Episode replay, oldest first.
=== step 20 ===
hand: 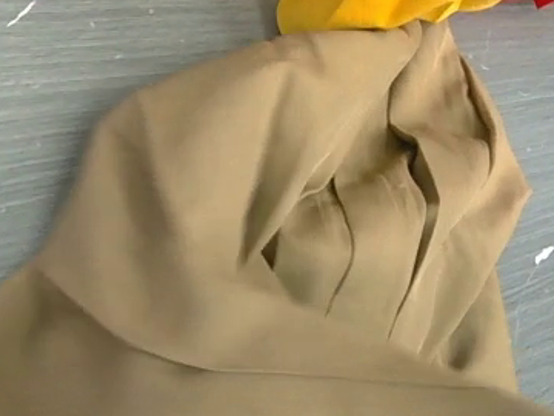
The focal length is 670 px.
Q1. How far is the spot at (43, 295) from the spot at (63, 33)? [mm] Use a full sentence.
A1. The direct distance between the spot at (43, 295) and the spot at (63, 33) works out to 139 mm.

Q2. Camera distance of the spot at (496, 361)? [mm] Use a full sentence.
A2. The camera sees the spot at (496, 361) at a depth of 501 mm.

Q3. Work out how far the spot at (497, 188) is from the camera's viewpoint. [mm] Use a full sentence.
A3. The range from the camera to the spot at (497, 188) is 506 mm.

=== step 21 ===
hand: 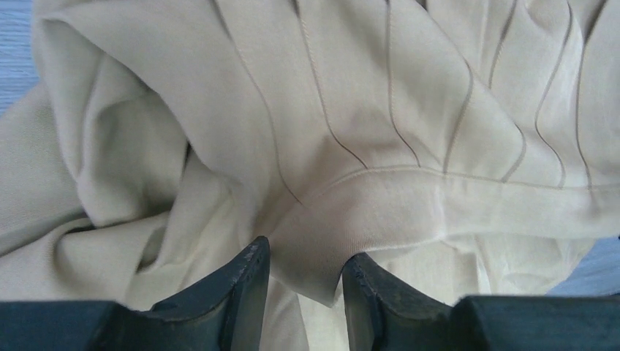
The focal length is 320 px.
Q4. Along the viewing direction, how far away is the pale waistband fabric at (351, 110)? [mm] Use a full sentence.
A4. The pale waistband fabric at (351, 110) is at a depth of 176 mm.

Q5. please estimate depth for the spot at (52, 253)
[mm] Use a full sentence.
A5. From where the picture was taken, the spot at (52, 253) is about 157 mm away.

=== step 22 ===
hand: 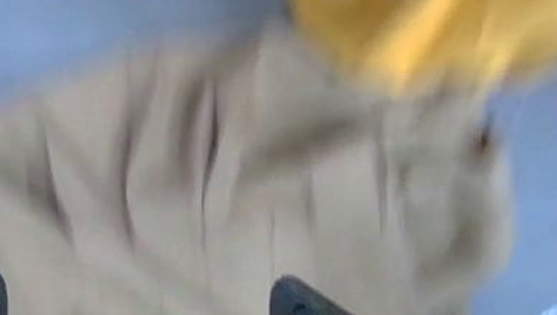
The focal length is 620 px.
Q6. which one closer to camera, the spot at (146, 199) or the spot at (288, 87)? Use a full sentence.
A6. In this photo, of the spot at (146, 199) and the spot at (288, 87), the one closer to the camera is the spot at (146, 199).

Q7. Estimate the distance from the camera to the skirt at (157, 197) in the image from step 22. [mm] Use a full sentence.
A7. In camera coordinates, the skirt at (157, 197) in the image from step 22 has a depth of 405 mm.

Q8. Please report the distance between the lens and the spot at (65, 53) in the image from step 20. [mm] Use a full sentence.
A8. The distance between the lens and the spot at (65, 53) in the image from step 20 is 347 mm.

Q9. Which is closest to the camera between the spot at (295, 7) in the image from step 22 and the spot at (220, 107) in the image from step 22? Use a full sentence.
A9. Depth-wise, of the spot at (295, 7) in the image from step 22 and the spot at (220, 107) in the image from step 22, the nearer is the spot at (220, 107) in the image from step 22.

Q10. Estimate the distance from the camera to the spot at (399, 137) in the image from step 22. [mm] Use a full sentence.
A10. The distance between the lens and the spot at (399, 137) in the image from step 22 is 539 mm.

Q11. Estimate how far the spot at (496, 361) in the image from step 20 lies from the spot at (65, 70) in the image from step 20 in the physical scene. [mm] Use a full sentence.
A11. The actual distance between the spot at (65, 70) in the image from step 20 and the spot at (496, 361) in the image from step 20 is close to 363 mm.

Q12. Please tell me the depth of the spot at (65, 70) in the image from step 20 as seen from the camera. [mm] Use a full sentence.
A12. The distance from the camera to the spot at (65, 70) in the image from step 20 comes out to 347 mm.

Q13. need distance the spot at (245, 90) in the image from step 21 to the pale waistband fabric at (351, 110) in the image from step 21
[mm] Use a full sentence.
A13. Between the spot at (245, 90) in the image from step 21 and the pale waistband fabric at (351, 110) in the image from step 21, the distance is 58 mm.

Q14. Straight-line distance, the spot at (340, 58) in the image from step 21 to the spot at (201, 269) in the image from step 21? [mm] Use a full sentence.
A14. The vector from the spot at (340, 58) in the image from step 21 to the spot at (201, 269) in the image from step 21 has a length of 141 mm.

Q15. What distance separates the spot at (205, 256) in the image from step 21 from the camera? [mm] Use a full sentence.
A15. The distance from the camera to the spot at (205, 256) in the image from step 21 is 178 mm.

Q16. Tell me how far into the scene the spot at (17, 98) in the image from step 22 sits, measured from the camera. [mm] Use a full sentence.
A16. The range from the camera to the spot at (17, 98) in the image from step 22 is 410 mm.

